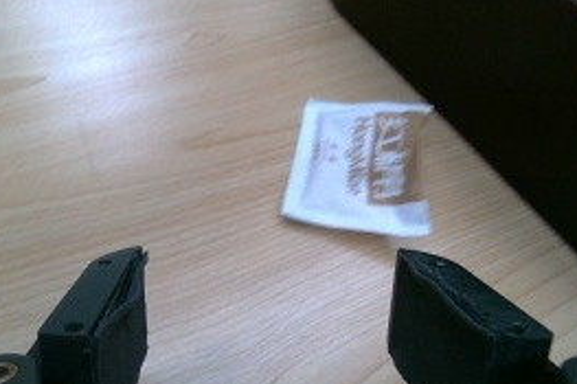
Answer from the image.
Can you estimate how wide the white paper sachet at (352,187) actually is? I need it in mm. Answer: That'd be about 45 millimeters.
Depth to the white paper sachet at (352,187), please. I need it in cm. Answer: That's 17.2 centimeters.
